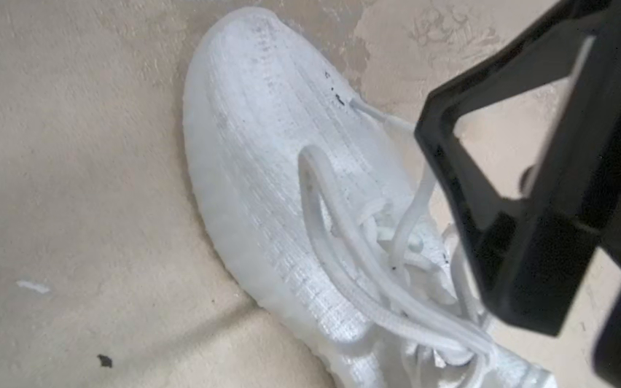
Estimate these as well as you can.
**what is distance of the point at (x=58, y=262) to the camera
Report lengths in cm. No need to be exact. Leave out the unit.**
17

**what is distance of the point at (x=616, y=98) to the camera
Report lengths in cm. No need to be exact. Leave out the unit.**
8

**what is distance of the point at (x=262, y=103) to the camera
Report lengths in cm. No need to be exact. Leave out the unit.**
19

